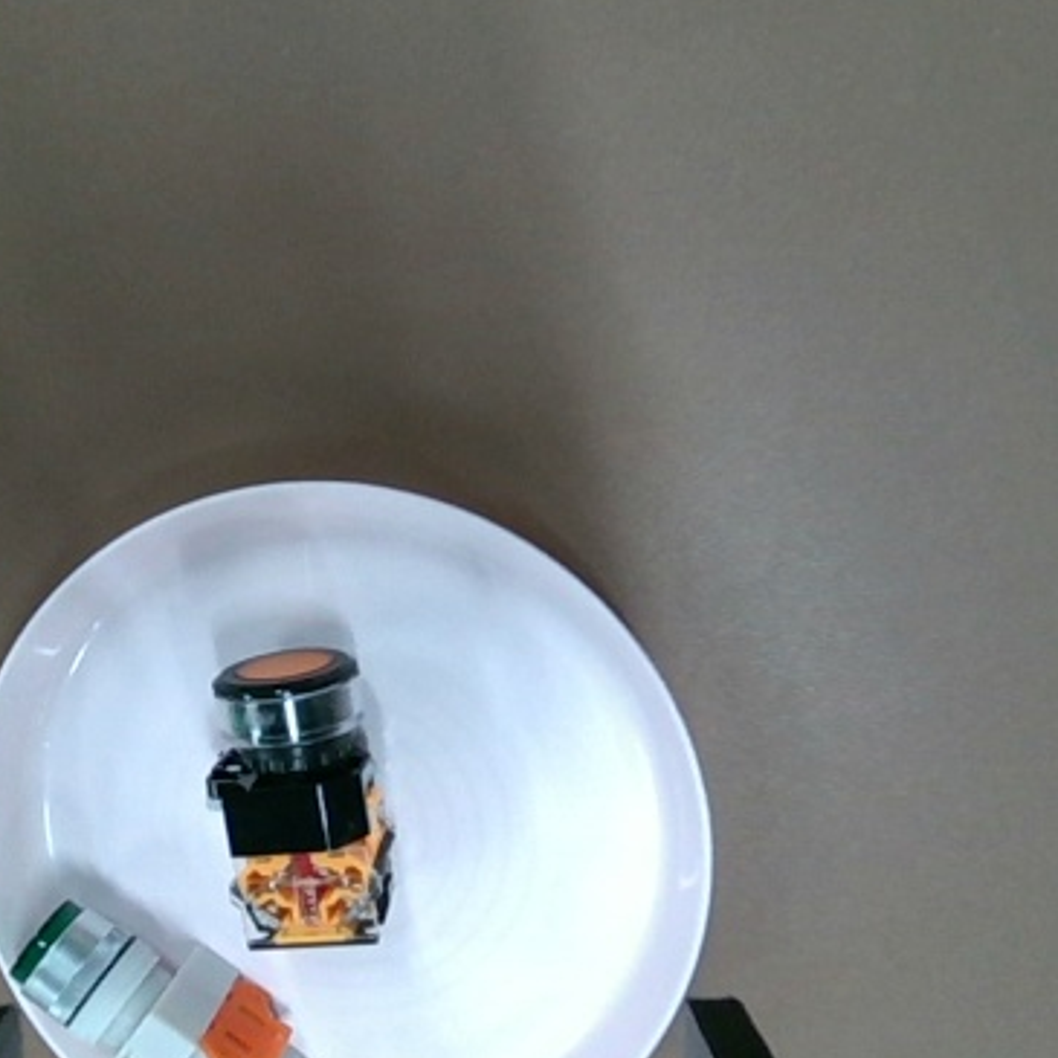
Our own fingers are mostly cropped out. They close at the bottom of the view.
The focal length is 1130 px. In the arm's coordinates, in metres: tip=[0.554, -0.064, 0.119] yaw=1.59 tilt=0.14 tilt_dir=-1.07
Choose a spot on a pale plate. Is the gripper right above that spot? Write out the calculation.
Pale plate: pixel (526, 978)
Where the gripper would land: (437, 764)
Error right in the image ≈ 0.022 m
Error up in the image ≈ -0.056 m
Image right, in the arm's axes = (cos(yaw), sin(yaw)) = (cos(1.59), sin(1.59)) = (-0.019, 1.000)
Image up, in the arm's axes = (-sin(yaw), cos(yaw)) = (-1.000, -0.019)
Move = error right * image right + error up * image up = 0.022 * (-0.019, 1.000) + (-0.056) * (-1.000, -0.019) = (0.056, 0.023) m
New position = tip + move = (0.554, -0.064) + (0.056, 0.023) = (0.610, -0.041) m
Length of the move = sqrt(0.056^2 + 0.023^2) = 0.061 m
Lined up (within 0.02 m)? 0.061 >= 0.02, so no
